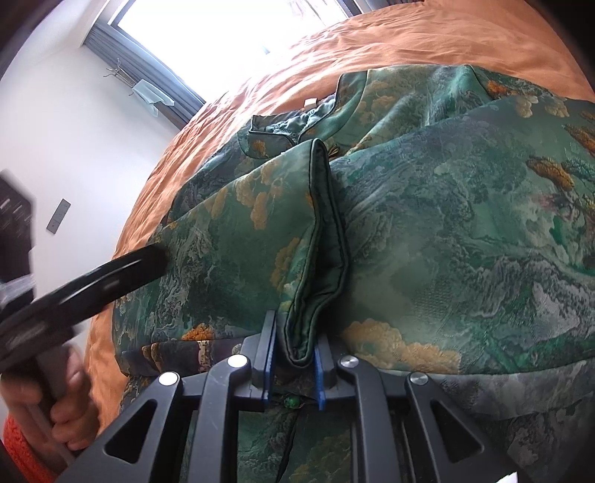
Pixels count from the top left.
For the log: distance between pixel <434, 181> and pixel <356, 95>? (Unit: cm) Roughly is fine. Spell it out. fourteen centimetres
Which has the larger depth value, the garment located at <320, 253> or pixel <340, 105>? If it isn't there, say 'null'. pixel <340, 105>
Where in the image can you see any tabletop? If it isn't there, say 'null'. null
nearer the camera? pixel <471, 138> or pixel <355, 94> pixel <471, 138>
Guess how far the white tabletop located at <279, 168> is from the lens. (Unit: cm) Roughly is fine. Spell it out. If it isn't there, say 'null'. null
